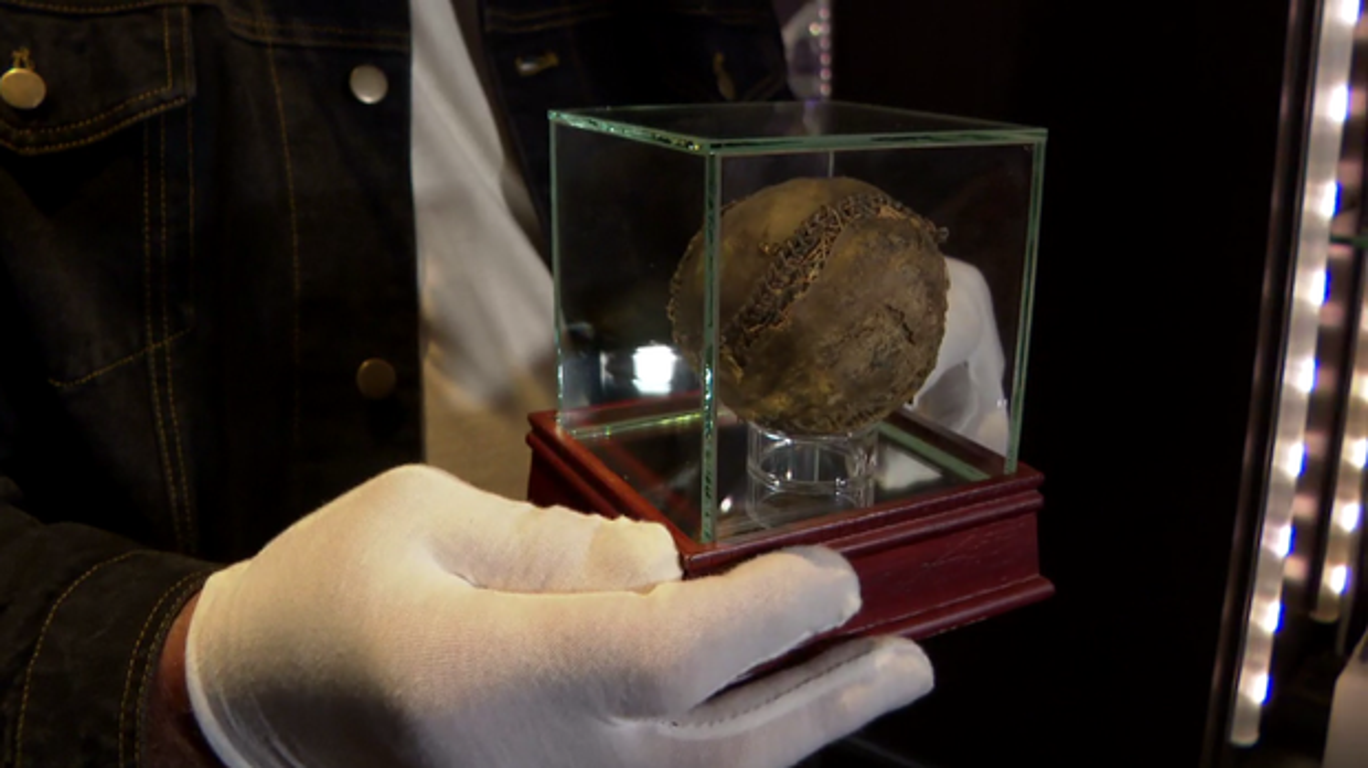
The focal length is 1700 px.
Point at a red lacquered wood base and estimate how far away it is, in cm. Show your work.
Location: (881, 539)
Edges: (528, 482), (1053, 588)
Size in the image = sqrt((1053 - 528)^2 + (588 - 482)^2) = 536 px
Real size: about 14.1 cm
Distance = focal length * real size / size in the image = 1700 * 14.1 / 536 = 44.7 cm
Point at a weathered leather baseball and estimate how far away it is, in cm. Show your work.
Location: (817, 305)
Edges: (680, 349), (945, 265)
Size in the image = sqrt((945 - 680)^2 + (349 - 265)^2) = 278 px
Real size: about 7.0 cm
Distance = focal length * real size / size in the image = 1700 * 7.0 / 278 = 42.8 cm
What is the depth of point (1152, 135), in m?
0.53
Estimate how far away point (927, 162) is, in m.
0.48
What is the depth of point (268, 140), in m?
0.49
